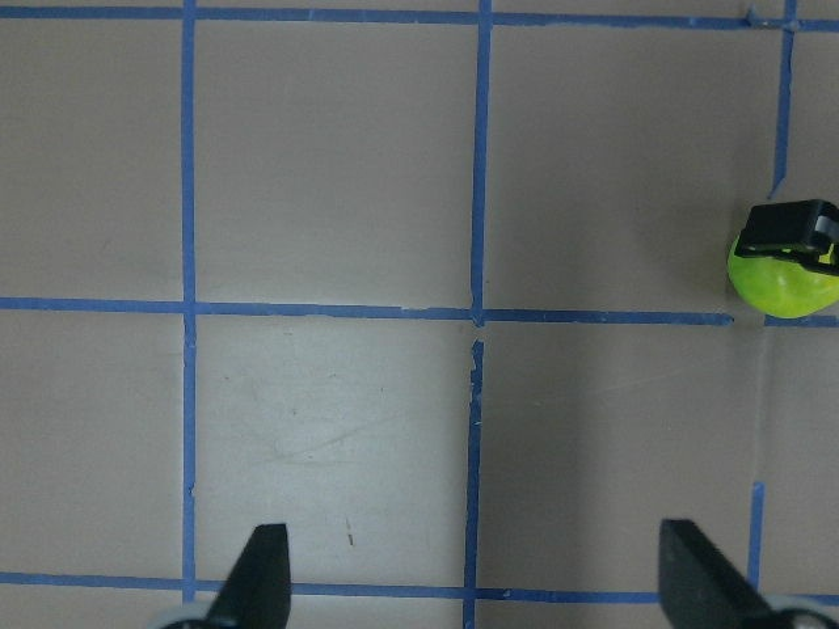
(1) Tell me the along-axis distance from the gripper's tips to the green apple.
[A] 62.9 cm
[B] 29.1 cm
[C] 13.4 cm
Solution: [B]
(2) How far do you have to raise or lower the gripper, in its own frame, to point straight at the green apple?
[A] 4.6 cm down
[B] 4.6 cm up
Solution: [B]
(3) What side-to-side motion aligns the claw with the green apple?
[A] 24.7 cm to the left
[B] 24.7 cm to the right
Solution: [B]
